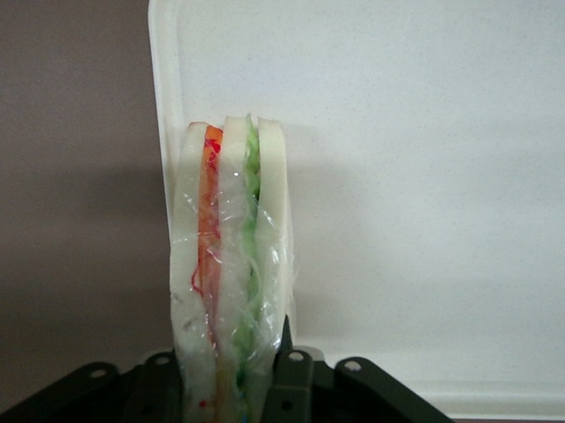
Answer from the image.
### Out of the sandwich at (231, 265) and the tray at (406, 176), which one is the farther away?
The tray

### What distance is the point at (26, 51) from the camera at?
187 millimeters

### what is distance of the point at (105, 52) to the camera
186 millimeters

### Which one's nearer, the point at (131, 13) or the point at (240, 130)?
The point at (240, 130)

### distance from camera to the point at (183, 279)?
121 millimeters

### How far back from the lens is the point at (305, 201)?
199 millimeters

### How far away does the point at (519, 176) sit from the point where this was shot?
191 millimeters

